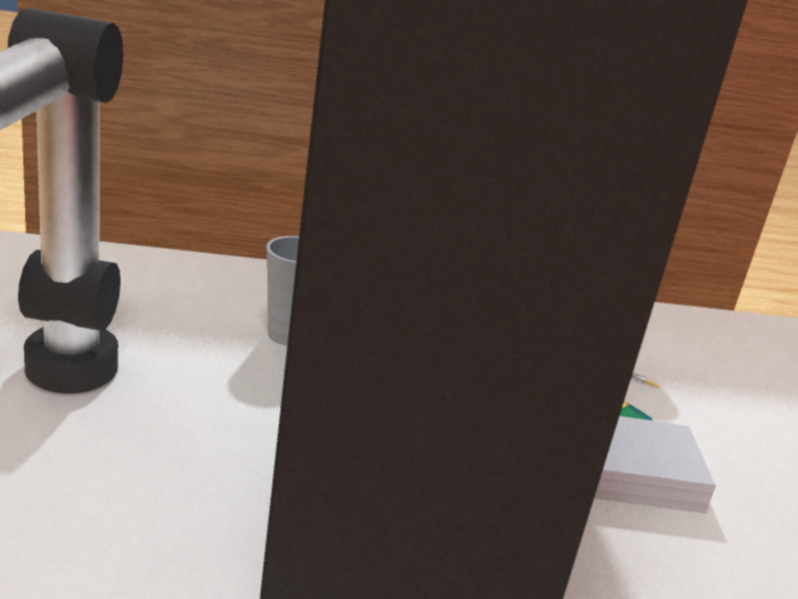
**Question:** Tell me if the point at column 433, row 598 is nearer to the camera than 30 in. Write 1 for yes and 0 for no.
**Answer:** 1

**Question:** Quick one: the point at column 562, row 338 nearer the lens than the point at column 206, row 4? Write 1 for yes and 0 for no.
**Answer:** 1

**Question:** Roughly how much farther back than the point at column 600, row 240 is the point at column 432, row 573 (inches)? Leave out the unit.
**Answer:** 4.4

